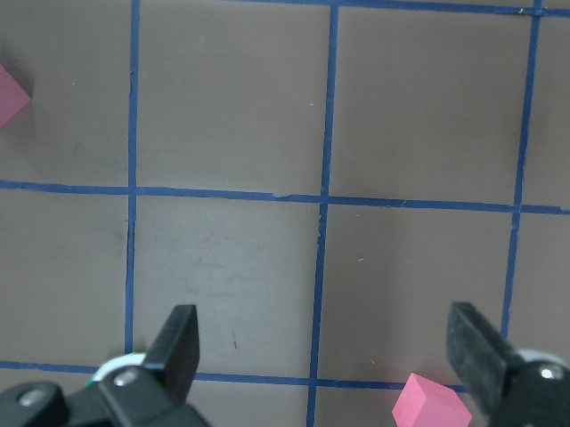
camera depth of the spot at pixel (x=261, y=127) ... 20.0 inches
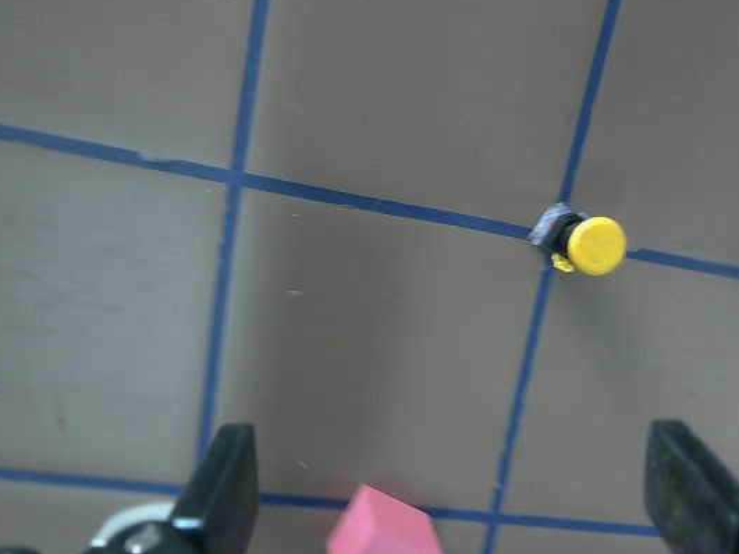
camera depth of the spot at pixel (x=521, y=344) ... 19.9 inches
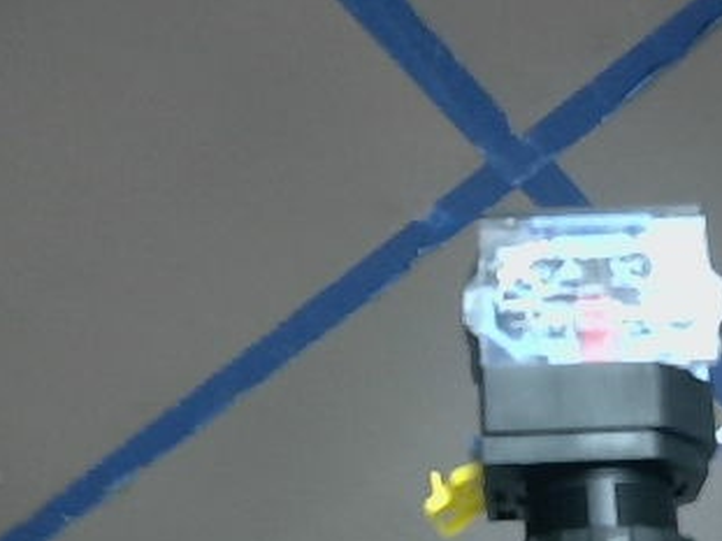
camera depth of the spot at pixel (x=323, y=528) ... 11.7 inches
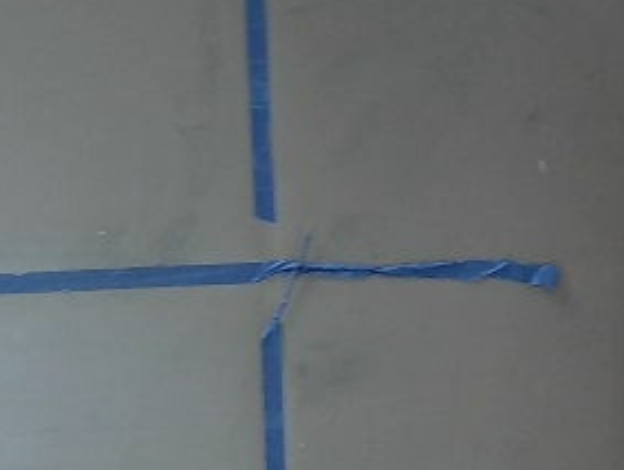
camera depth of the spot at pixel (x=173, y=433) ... 19.2 inches
